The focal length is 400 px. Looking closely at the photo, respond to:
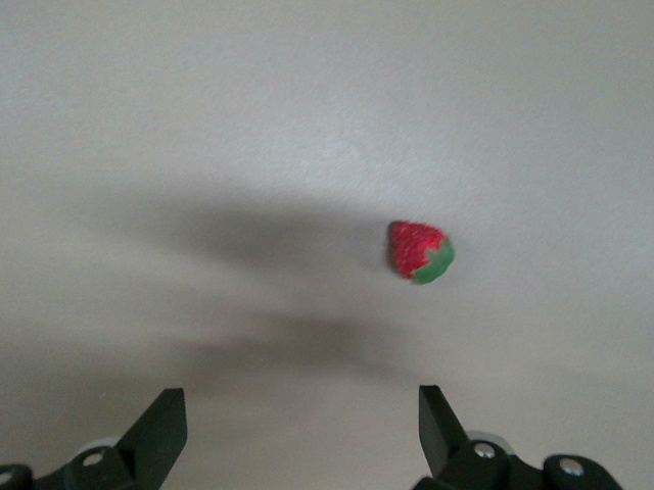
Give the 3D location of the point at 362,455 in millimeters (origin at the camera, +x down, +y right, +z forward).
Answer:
(136, 21, 255)

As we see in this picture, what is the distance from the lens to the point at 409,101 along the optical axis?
22.3 centimetres

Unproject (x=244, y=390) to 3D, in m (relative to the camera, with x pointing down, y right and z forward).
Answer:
(0.090, -0.053, 0.245)

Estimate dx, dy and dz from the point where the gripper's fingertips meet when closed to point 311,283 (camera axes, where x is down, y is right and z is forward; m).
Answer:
(-0.038, 0.000, 0.073)

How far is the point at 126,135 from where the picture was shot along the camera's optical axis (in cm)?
22.0

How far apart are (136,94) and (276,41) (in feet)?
0.272

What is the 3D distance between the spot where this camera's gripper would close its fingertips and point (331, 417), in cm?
9.9

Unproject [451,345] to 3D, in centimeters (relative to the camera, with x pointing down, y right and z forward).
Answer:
(6.2, 7.6, 24.6)

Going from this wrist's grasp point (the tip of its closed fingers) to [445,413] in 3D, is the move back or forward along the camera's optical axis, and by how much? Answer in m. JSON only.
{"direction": "back", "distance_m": 0.040}

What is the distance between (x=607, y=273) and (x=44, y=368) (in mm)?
349

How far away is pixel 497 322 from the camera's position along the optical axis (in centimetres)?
24.5

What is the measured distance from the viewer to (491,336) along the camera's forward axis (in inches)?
9.69

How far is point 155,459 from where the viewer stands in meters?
0.123

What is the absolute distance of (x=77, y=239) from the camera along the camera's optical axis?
0.745ft

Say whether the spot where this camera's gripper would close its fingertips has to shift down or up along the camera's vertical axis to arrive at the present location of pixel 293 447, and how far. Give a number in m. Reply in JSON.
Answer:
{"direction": "down", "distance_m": 0.069}

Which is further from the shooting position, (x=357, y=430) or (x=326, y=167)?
(x=357, y=430)

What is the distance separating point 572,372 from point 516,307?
0.059 m

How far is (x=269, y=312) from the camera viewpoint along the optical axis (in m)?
0.238

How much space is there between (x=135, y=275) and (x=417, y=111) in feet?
0.621

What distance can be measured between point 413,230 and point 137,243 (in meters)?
0.159

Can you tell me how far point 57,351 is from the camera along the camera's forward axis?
236 millimetres

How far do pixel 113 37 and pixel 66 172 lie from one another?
0.079 meters

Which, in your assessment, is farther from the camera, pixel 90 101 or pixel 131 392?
pixel 131 392

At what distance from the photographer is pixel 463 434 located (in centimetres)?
11.5
